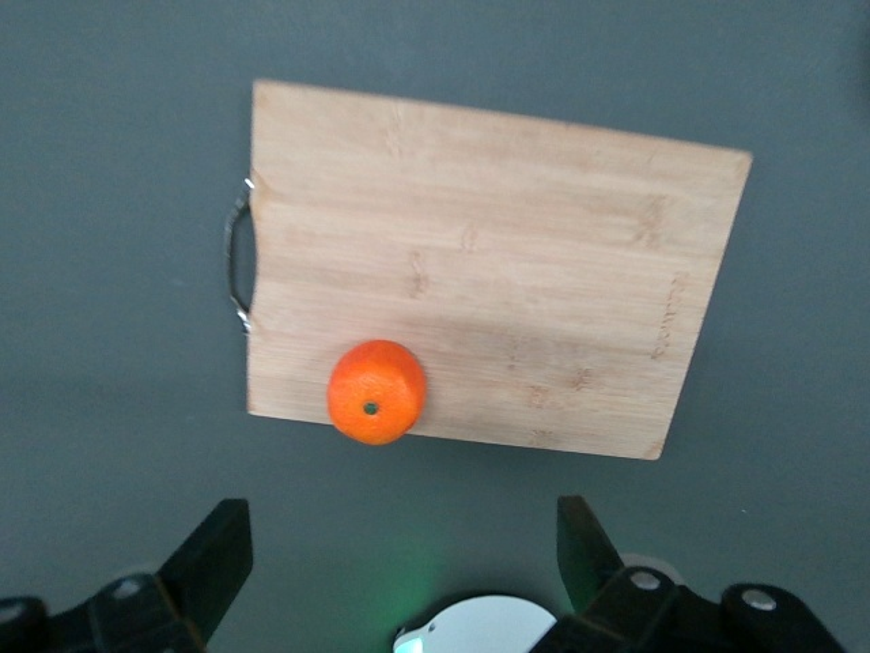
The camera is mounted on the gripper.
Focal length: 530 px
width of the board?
approximately 33 cm
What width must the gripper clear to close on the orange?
approximately 7 cm
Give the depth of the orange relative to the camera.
approximately 35 cm
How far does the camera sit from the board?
approximately 37 cm
